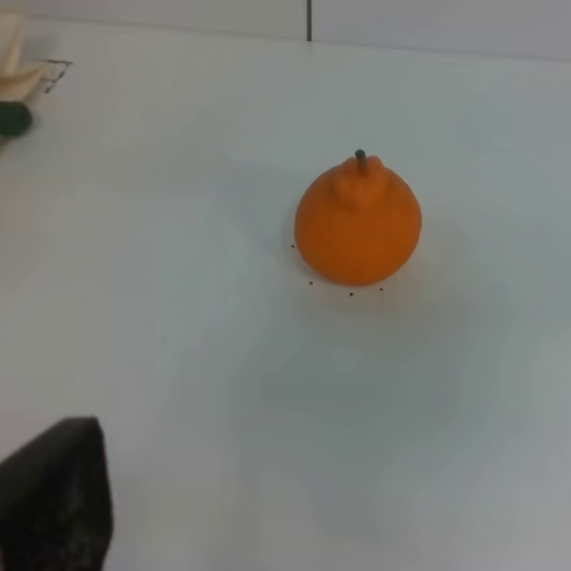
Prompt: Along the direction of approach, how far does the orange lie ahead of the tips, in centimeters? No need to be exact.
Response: 33 centimeters

